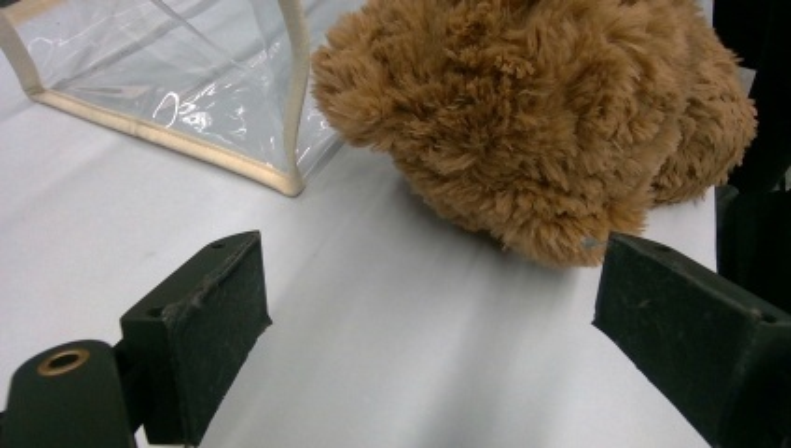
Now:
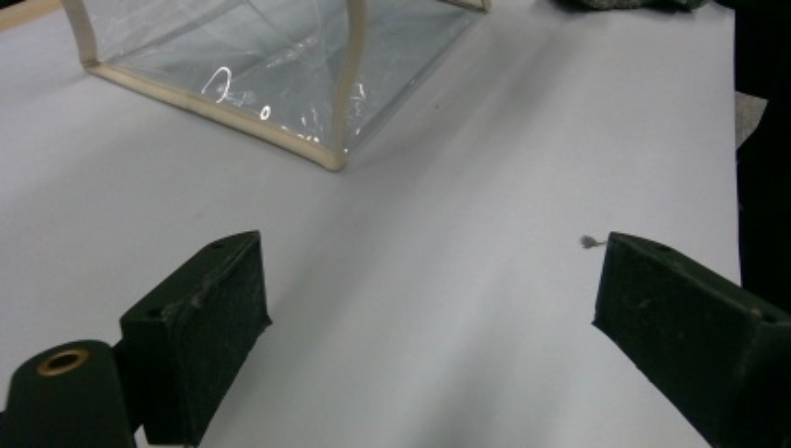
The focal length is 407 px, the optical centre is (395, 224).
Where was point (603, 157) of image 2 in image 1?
hidden
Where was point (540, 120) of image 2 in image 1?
hidden
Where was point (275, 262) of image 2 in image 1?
hidden
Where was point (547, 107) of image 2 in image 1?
hidden
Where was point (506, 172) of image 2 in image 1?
hidden
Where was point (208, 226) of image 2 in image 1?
[160, 261]
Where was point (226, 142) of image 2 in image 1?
[178, 170]
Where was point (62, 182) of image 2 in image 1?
[6, 223]
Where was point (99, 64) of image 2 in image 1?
[44, 91]
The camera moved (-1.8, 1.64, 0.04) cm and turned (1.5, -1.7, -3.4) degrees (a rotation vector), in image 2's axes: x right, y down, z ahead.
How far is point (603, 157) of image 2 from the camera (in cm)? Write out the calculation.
Same point in image 1: hidden, so can't triangulate
Depth ≈ 25.5 cm
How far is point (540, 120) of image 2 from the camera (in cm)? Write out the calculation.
Same point in image 1: hidden, so can't triangulate
Depth ≈ 27.5 cm
